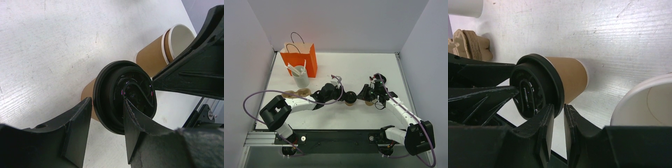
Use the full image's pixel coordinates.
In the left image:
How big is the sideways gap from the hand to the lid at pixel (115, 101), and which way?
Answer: right: 0.9 centimeters
